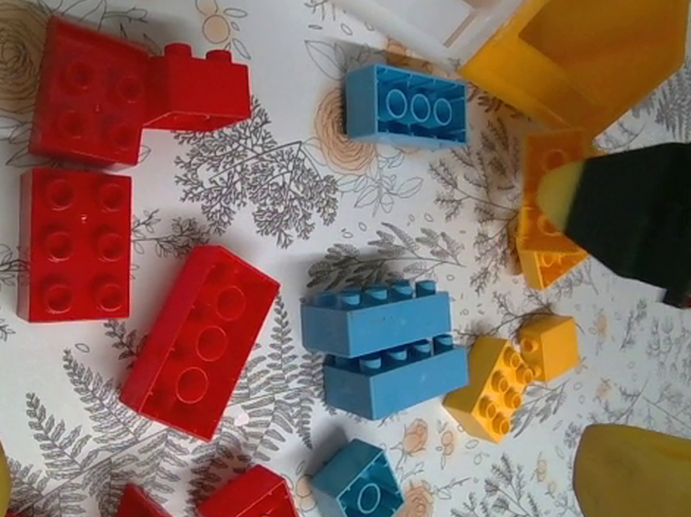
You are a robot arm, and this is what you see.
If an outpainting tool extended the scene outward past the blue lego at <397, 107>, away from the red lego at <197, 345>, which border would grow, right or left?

right

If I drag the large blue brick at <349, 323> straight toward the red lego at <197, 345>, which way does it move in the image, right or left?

left

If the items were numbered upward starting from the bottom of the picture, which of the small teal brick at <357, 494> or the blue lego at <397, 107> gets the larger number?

the blue lego

